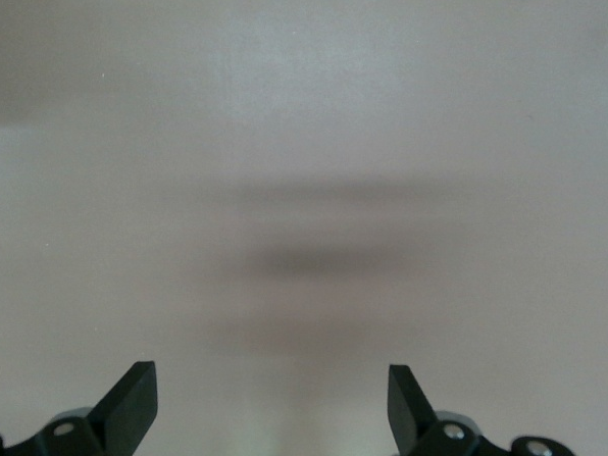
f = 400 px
Which has more distance from the camera: point x=476, y=374 or point x=396, y=403?

point x=476, y=374

Find the depth of point x=102, y=237. (in mm) Roughly is fine.

537

Estimate depth: point x=353, y=305. (in mm) Roughly is fine.

554

is point x=573, y=182 nearer to camera compared to point x=273, y=447

Yep

Estimate the camera's range to point x=258, y=290. (in mm) Roughly is fine.

551

Point x=273, y=447 is how far from point x=258, y=290 in mm? Roughly is fine.

268

